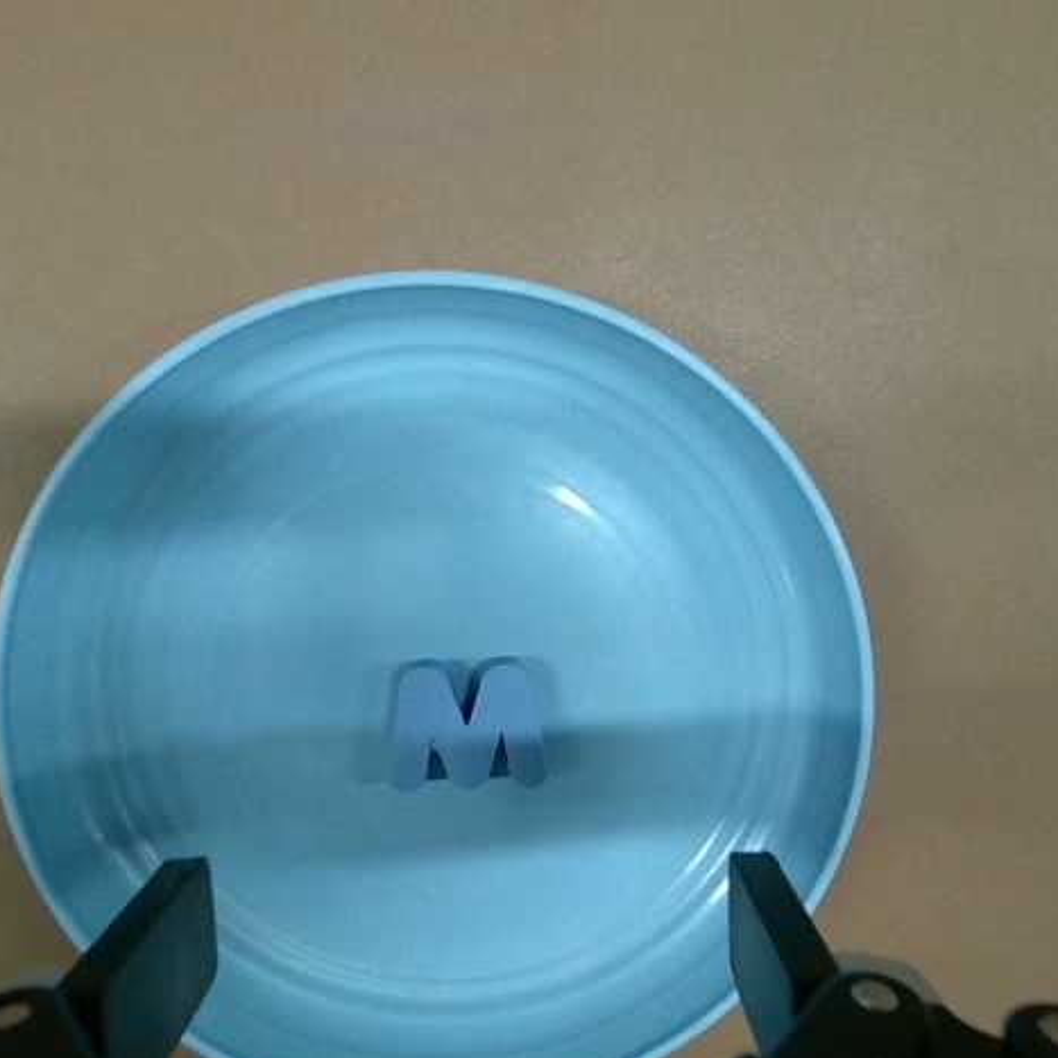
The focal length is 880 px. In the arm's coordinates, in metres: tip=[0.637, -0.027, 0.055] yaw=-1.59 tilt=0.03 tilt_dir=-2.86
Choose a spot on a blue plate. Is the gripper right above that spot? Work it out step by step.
Blue plate: at (467, 474)
Going straight down, the gripper lands at: (481, 765)
Error right in the image ≈ -0.002 m
Error up in the image ≈ 0.069 m
Image right, in the arm's axes = (cos(yaw), sin(yaw)) = (cos(-1.59), sin(-1.59)) = (-0.019, -1.000)
Image up, in the arm's axes = (-sin(yaw), cos(yaw)) = (1.000, -0.019)
Move = error right × image right + error up × image up = -0.002 × (-0.019, -1.000) + 0.069 × (1.000, -0.019) = (0.069, 0.001) m
New position = tip + move = (0.637, -0.027) + (0.069, 0.001) = (0.706, -0.026) m
Length of the move = √(0.069² + 0.001²) = 0.069 m
Lined up (within 0.02 m)? 0.069 ≥ 0.02, so no
